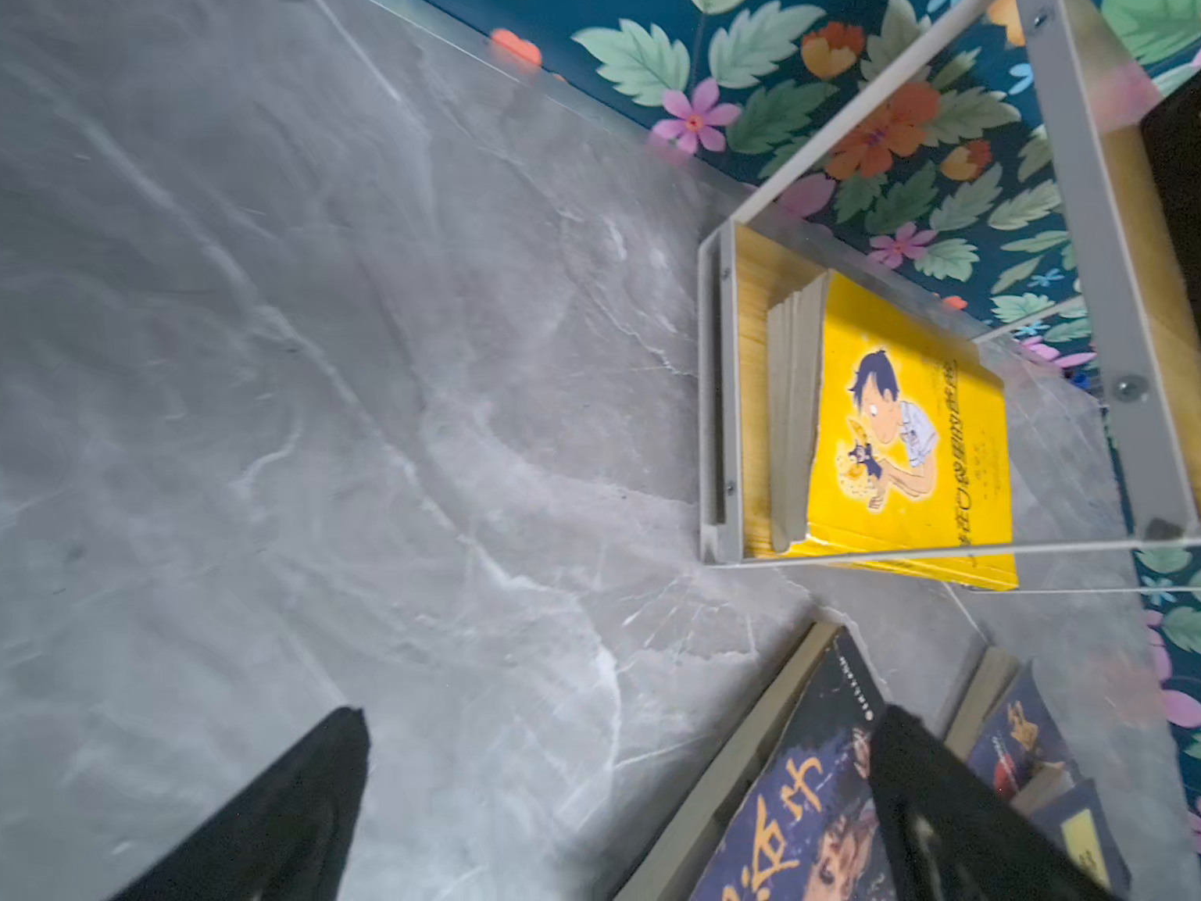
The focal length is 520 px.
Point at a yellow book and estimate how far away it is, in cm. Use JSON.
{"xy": [890, 473], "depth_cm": 31.3}
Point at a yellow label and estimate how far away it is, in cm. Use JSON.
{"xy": [1083, 827], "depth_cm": 38.0}
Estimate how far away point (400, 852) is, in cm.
20.6
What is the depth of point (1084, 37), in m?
0.183
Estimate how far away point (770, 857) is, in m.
0.264
